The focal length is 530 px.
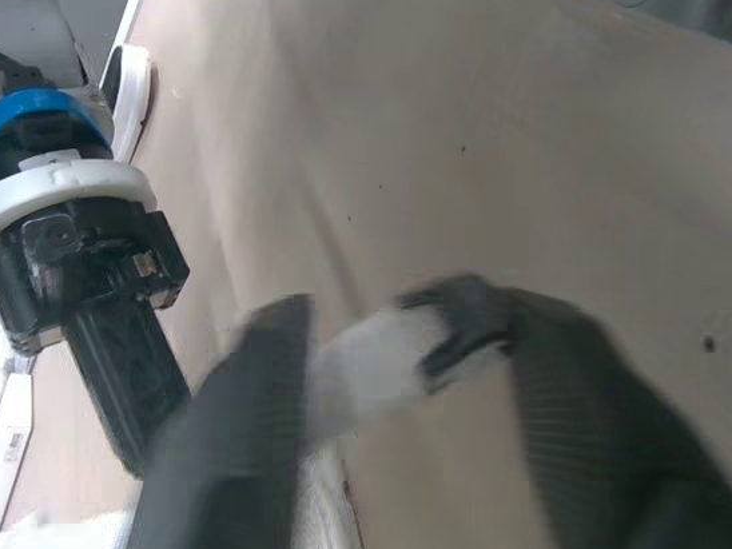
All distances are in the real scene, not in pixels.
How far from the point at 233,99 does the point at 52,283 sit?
0.161m

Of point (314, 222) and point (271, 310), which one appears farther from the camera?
point (314, 222)

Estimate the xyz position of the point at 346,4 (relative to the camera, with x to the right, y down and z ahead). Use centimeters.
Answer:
(-0.8, -10.2, 20.1)

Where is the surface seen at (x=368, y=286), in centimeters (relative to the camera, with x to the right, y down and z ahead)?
(0.0, 0.3, 14.9)

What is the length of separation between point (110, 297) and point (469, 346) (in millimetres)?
126

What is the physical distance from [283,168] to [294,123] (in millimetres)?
19

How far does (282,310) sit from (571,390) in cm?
4.6

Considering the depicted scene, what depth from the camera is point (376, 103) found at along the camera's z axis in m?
0.170

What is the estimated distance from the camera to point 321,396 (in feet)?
0.279

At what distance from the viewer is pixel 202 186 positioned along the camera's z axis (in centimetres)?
28.5

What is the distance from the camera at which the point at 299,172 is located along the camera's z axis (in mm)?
199

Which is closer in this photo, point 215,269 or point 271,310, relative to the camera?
point 271,310

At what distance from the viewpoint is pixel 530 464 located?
0.247ft

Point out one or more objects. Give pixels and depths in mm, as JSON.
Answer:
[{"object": "white strap", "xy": [365, 361], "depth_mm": 86}]

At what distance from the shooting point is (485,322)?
81mm

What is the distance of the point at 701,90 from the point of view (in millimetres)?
88

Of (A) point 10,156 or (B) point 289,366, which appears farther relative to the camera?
(A) point 10,156

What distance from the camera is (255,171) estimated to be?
23.2cm
